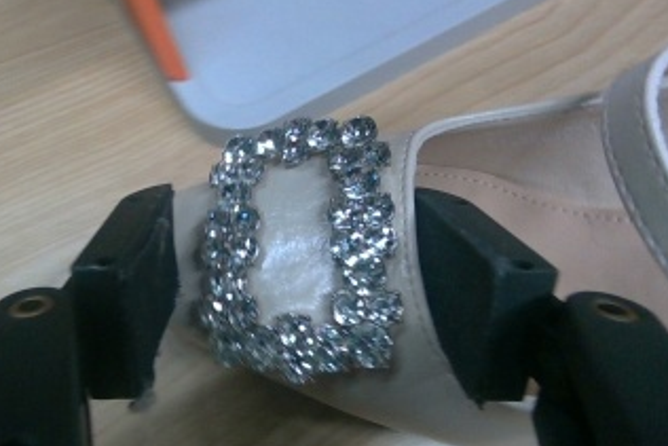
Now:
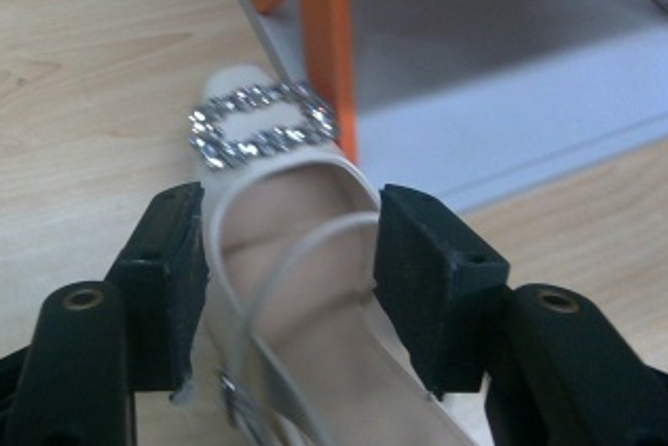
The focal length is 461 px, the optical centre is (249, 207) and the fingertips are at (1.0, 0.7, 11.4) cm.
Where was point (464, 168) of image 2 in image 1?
[342, 37]
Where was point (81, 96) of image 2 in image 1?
out of view
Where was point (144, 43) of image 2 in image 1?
out of view
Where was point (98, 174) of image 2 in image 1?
out of view
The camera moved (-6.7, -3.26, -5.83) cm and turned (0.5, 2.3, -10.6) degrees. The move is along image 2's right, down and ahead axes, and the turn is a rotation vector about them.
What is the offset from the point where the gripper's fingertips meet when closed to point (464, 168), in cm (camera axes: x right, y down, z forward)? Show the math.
Match in image 1: (342, 37)
Lens distortion: small
Corrected for the turn = (342, 37) rotated by (-0.5, -2.3, 10.6) degrees = (352, 61)
Disparity in x = 352 - 464 = -112 px
Pixels from centre = 352 - 249 = 103 px
Depth = (focal length * move right - pixels from centre * move ahead) / disparity = (461 * (-6.7) - 103 * (-5.83)) / (-112) = (-3088.7 - (-600.49)) / (-112) = -2488.21 / (-112) = 22.2 cm
Right of the camera = (x - centre x) * depth / focal length = (464 - 249) * 22.2 / 461 = 10.4 cm
Down from the camera = (y - centre y) * depth / focal length = (168 - 207) * 22.2 / 461 = -1.9 cm
From the fingertips = (right, down, depth) - fingertips = (10.4, -1.9, 22.2) - (1.0, 0.7, 11.4) = (9.4, -2.6, 10.8) cm
Between the fingers? no
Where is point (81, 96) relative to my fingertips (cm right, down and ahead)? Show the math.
Match in image 1: out of view, so can't triangulate
Depth by eye ~ 23.7 cm
Right of the camera = (x - centre x) * depth / focal length = (81 - 249) * 23.7 / 461 = -8.6 cm
Down from the camera = (y - centre y) * depth / focal length = (96 - 207) * 23.7 / 461 = -5.7 cm
From the fingertips = (right, down, depth) - fingertips = (-8.6, -5.7, 23.7) - (1.0, 0.7, 11.4) = (-9.6, -6.4, 12.3) cm
Between the fingers? no
